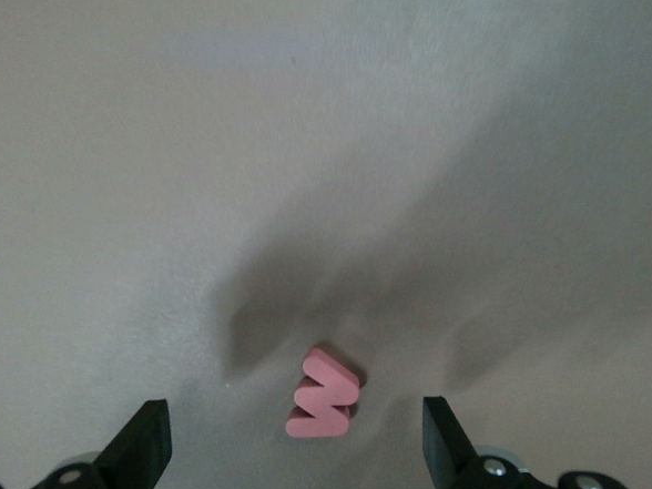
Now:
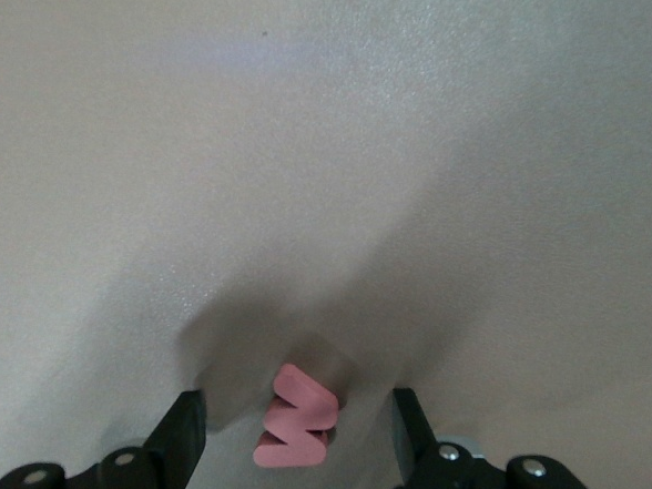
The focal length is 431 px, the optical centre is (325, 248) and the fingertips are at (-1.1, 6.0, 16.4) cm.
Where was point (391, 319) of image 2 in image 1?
[406, 309]
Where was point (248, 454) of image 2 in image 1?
[281, 425]
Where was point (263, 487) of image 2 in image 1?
[294, 454]
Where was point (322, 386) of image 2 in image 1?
[345, 367]
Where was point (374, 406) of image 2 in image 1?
[393, 385]
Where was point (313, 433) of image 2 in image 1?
[337, 408]
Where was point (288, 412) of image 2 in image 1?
[315, 390]
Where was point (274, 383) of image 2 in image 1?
[303, 363]
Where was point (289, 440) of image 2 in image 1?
[317, 414]
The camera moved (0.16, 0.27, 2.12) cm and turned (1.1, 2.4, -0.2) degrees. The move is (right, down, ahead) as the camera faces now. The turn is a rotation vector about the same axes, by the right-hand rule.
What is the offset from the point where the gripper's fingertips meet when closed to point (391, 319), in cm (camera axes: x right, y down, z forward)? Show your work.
In image 1: (406, 309)
Lens distortion: small
With the camera's turn undone = (406, 309) rotated by (-1.1, -2.4, 0.2) degrees = (387, 317)
Shift in x = 387 − 391 = -4 px, too small to triangulate
Depth by eye ≈ 14.6 cm
Right of the camera = (x − centre x) × depth ÷ focal length = (391 − 325) × 14.6 ÷ 431 = 2.2 cm
Down from the camera = (y − centre y) × depth ÷ focal length = (319 − 248) × 14.6 ÷ 431 = 2.4 cm
Offset = (right, down, depth) − fingertips = (2.2, 2.4, 14.6) − (-1.1, 6.0, 16.4) = (3.3, -3.6, -1.8) cm
Between the fingers? no
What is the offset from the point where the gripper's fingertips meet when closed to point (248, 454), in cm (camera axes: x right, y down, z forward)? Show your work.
In image 1: (281, 425)
Lens distortion: small
With the camera's turn undone = (281, 425) rotated by (-1.1, -2.4, 0.2) degrees = (262, 436)
Shift in y = 436 − 454 = -18 px
Pixels from centre = 436 − 248 = 188 px
Depth = (focal length × move down − pixels from centre × move ahead) ÷ shift = (431 × 0.27 − 188 × 2.12) ÷ (-18) = (116.37 − 398.56) ÷ (-18) = -282.19 ÷ (-18) = 15.7 cm
Right of the camera = (x − centre x) × depth ÷ focal length = (248 − 325) × 15.7 ÷ 431 = -2.8 cm
Down from the camera = (y − centre y) × depth ÷ focal length = (454 − 248) × 15.7 ÷ 431 = 7.5 cm
Offset = (right, down, depth) − fingertips = (-2.8, 7.5, 15.7) − (-1.1, 6.0, 16.4) = (-1.7, 1.5, -0.7) cm
Between the fingers? maybe
